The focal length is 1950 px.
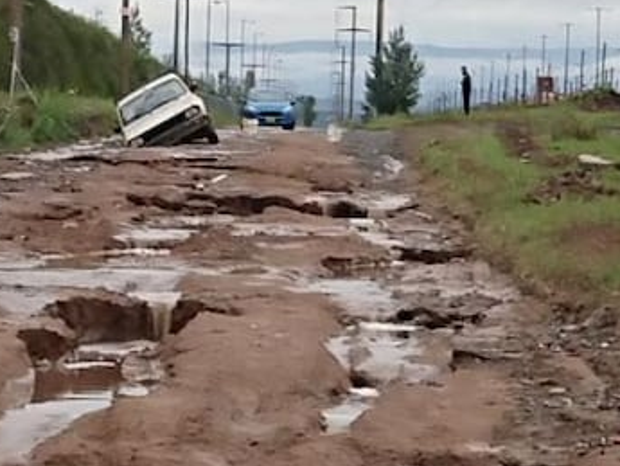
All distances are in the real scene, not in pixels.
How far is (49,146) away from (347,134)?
39.2 feet

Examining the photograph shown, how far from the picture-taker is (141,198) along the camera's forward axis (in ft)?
92.1

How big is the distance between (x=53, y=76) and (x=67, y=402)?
59140 millimetres

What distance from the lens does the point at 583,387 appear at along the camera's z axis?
13.2 m

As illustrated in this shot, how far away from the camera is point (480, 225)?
24.1 m

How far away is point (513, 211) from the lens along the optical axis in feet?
79.2

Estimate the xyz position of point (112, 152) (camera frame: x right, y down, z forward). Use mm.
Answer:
(-4133, -1692, 40775)

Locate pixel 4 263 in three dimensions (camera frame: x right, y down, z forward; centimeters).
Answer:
(-318, 32, 2037)

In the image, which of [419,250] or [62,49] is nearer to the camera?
[419,250]

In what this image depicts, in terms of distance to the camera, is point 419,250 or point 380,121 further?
point 380,121

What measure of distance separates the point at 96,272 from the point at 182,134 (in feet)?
77.2

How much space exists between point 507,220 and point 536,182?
4.25 m

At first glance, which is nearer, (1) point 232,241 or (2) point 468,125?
(1) point 232,241

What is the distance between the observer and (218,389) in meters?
12.3

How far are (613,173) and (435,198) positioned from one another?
2955 millimetres

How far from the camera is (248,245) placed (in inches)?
874

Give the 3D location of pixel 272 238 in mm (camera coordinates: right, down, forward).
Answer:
(-451, 64, 23316)

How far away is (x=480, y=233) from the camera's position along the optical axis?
23502 mm

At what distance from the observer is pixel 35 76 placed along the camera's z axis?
68.3 metres

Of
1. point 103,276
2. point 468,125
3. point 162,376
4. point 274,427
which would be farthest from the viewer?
point 468,125

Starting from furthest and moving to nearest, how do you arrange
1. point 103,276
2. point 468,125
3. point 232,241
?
1. point 468,125
2. point 232,241
3. point 103,276

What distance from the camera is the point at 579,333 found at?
1563cm

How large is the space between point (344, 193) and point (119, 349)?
52.0 feet
